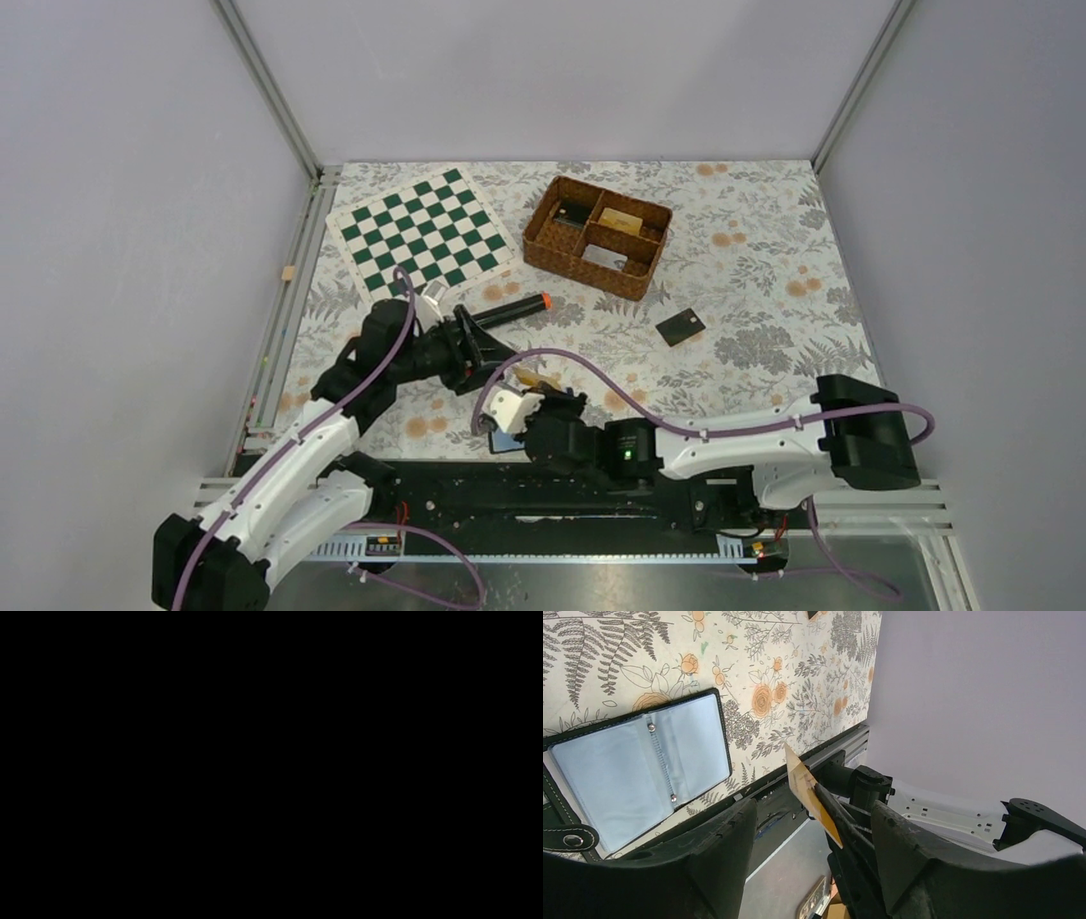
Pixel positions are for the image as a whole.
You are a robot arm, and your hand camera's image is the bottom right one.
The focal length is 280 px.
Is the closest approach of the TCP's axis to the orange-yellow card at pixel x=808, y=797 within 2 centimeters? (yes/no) No
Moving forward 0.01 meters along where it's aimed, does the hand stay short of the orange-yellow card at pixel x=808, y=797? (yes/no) Yes
